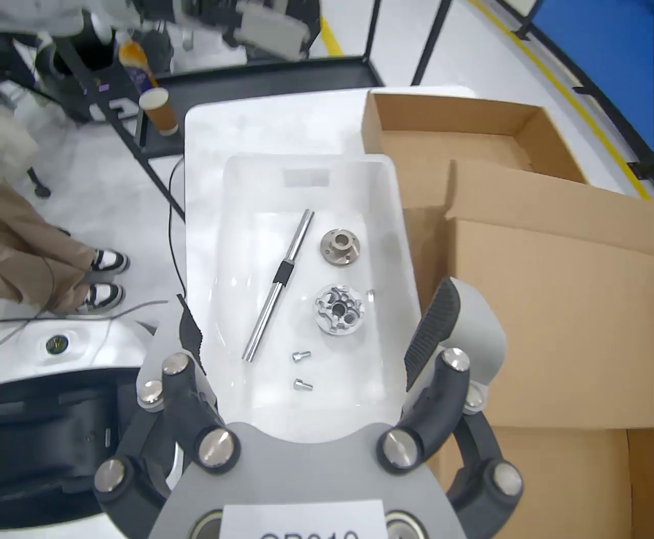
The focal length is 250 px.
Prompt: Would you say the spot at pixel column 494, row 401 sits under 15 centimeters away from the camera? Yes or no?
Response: No

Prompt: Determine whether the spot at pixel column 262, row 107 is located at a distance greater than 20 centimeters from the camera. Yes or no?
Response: Yes

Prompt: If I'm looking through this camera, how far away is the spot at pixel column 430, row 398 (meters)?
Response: 0.068 meters

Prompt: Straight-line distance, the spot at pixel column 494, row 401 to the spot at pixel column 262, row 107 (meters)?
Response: 0.553 meters

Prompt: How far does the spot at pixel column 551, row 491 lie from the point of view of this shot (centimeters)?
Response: 24.2 centimeters

